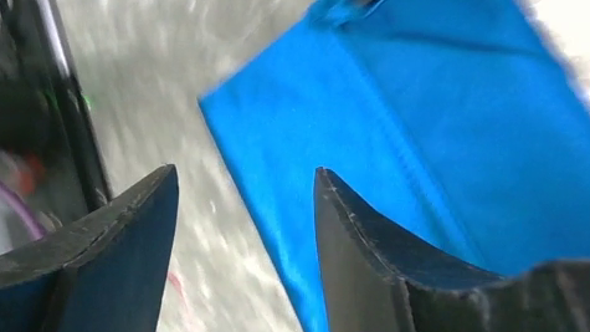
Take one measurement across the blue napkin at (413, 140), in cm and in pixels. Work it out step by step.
True span: about 16.7 cm
Edge pixels: (252, 216), (565, 70)
Span in pixels = sqrt((565 - 252)^2 + (216 - 70)^2) = 345 px
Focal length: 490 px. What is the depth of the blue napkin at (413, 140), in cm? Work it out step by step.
Distance from the camera = focal length * true span / span in pixels = 490 * 16.7 / 345 = 23.7 cm
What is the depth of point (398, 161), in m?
0.231
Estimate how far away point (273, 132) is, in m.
0.269
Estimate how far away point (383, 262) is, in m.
0.077
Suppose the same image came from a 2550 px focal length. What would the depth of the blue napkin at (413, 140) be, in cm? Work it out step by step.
Distance from the camera = focal length * true span / span in pixels = 2550 * 16.7 / 345 = 123.4 cm
